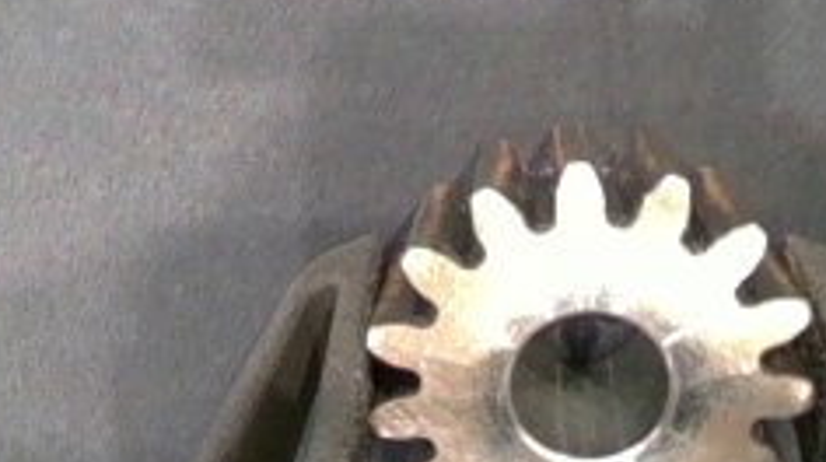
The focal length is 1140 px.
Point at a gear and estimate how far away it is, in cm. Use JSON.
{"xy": [589, 285], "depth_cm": 10.3}
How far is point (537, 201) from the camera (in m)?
0.115
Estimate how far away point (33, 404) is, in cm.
13.5
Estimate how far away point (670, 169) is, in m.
0.121
